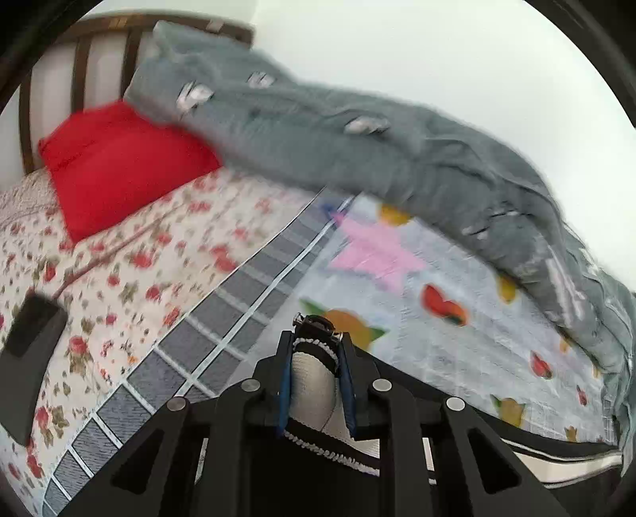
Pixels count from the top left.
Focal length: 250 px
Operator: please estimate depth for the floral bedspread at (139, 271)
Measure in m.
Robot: Looks like 0.194 m.
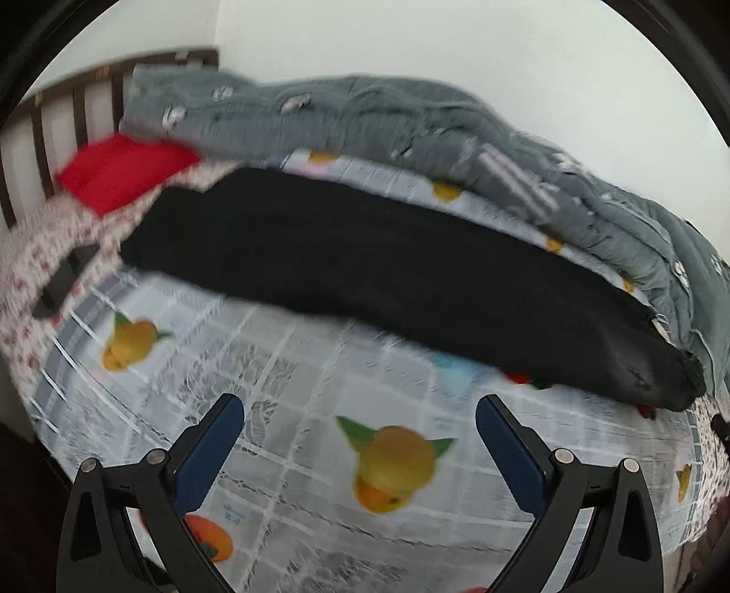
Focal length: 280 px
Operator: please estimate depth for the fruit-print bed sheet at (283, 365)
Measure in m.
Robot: Looks like 0.206 m.
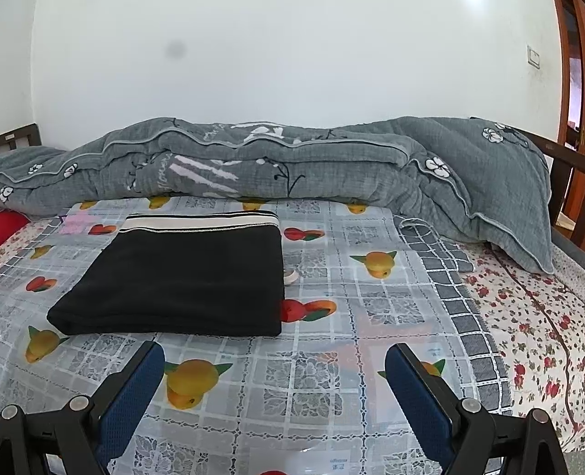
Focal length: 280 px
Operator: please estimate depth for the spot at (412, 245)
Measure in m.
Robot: Looks like 0.544 m.
